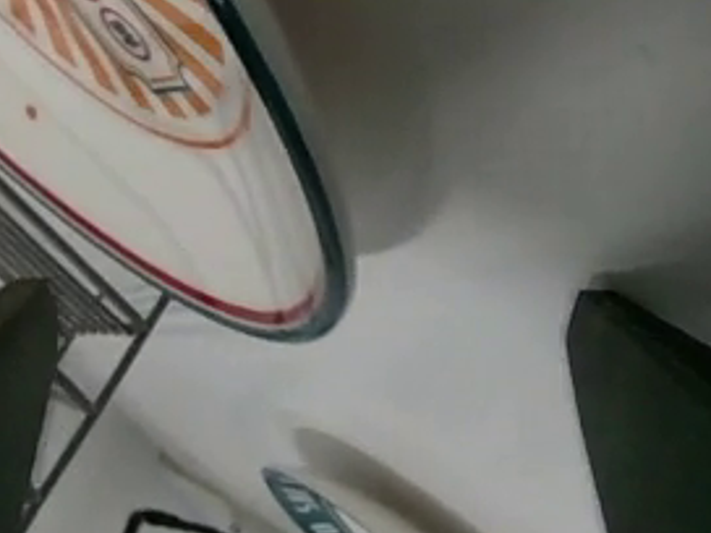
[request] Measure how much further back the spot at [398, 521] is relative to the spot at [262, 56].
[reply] 250mm
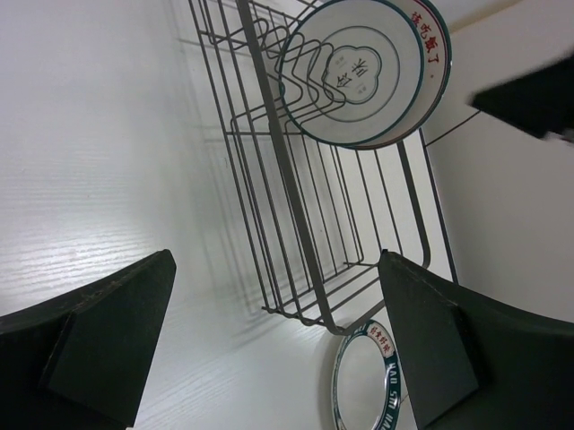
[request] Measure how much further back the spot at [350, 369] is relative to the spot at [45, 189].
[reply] 226mm
